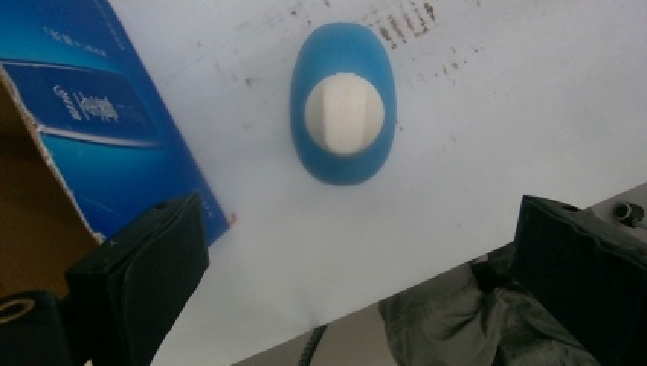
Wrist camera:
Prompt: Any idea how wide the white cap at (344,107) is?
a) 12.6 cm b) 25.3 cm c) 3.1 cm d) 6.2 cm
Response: c

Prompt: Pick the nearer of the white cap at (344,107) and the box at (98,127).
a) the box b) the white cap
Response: b

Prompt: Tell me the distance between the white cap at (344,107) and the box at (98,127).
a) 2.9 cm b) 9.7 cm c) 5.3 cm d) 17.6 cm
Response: d

